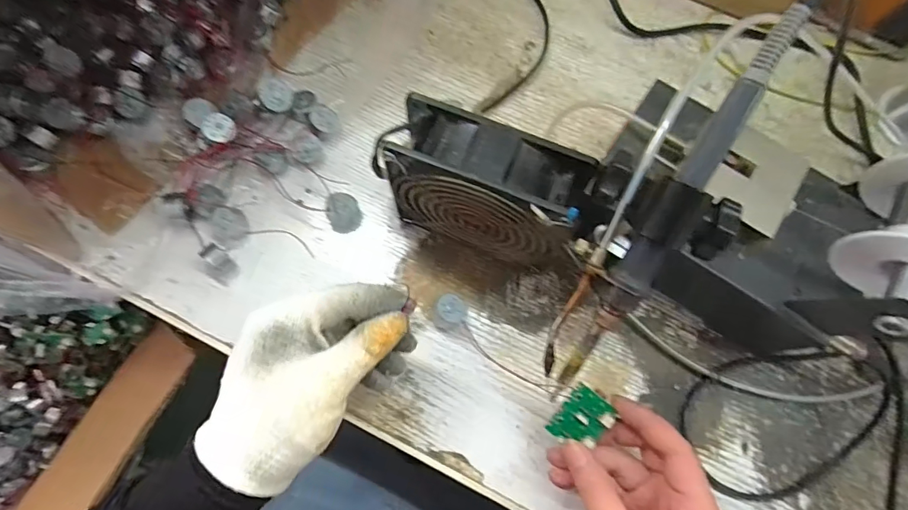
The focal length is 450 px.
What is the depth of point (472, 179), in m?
0.28
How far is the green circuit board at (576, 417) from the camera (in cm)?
29.2
